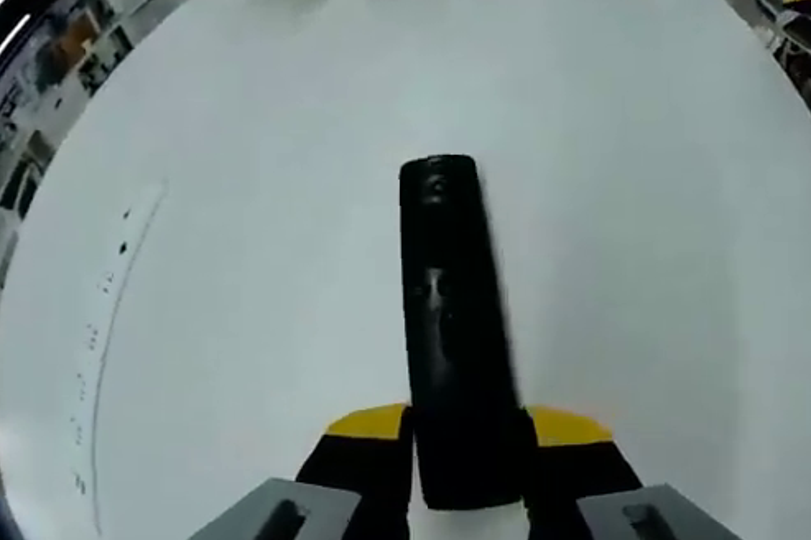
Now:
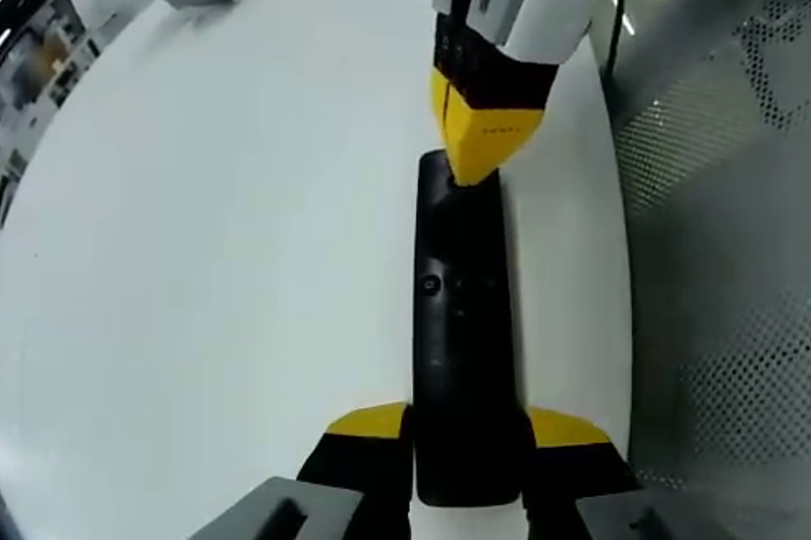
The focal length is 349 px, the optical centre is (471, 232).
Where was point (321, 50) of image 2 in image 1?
[656, 64]
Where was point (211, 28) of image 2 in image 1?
out of view
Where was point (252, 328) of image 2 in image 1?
[764, 330]
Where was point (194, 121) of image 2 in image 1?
[537, 96]
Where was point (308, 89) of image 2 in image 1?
[683, 106]
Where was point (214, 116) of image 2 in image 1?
[574, 99]
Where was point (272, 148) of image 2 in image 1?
[697, 161]
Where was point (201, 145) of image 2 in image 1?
[586, 132]
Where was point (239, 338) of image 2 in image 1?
[756, 342]
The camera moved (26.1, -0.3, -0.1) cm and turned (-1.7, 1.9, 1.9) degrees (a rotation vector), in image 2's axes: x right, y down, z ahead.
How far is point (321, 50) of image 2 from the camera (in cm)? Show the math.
In image 1: (656, 64)
Lens distortion: too large to triangulate
Estimated depth ≈ 23.5 cm
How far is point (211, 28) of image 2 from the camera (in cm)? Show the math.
In image 1: out of view, so can't triangulate
Estimated depth ≈ 29.2 cm
